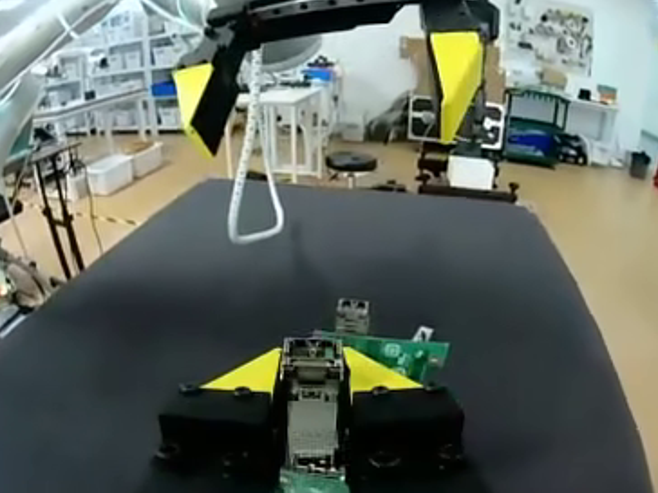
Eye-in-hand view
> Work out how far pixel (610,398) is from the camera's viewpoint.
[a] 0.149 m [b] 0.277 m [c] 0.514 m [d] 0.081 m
[b]
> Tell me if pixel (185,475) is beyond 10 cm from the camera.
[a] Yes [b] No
[b]
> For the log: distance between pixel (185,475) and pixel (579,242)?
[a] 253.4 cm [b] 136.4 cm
[a]
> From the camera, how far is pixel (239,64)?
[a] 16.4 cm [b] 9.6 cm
[a]
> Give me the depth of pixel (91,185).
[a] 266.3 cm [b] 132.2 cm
[a]
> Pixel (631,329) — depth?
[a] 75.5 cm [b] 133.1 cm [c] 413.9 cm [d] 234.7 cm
[b]
